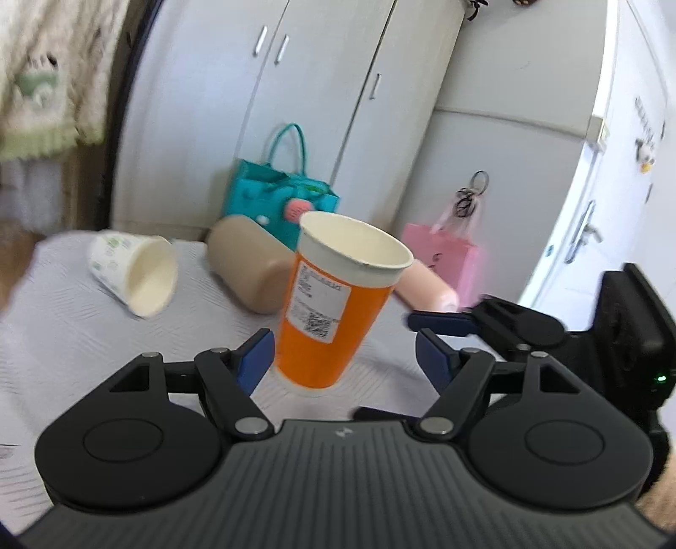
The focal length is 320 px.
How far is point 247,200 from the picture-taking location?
73.2cm

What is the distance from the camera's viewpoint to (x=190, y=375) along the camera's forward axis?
86 mm

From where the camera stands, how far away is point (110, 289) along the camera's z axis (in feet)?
0.75

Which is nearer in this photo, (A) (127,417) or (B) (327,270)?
(A) (127,417)

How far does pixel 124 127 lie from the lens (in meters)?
0.62

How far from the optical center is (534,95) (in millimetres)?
758

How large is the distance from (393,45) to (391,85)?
15.2 centimetres

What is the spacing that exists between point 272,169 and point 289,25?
446mm

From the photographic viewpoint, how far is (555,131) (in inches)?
27.82

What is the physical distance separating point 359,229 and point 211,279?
0.20 m

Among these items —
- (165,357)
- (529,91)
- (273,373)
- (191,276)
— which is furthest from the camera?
(529,91)

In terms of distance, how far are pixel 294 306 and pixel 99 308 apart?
188 mm

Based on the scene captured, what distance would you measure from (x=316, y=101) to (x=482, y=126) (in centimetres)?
57.3

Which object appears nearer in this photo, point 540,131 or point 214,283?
point 214,283

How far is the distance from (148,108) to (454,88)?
108.3 centimetres

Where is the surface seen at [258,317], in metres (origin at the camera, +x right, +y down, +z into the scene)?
(-0.085, 0.055, 0.308)

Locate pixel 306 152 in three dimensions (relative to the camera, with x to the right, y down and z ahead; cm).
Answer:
(-11.6, -34.8, 94.6)

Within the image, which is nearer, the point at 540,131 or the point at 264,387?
the point at 264,387

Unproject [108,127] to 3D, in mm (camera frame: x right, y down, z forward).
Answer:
(-726, -419, 702)

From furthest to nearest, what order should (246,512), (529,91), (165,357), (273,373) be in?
(529,91) → (273,373) → (165,357) → (246,512)

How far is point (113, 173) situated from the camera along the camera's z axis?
0.69 m

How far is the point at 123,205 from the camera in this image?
719 mm

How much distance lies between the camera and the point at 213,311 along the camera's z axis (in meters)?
0.29
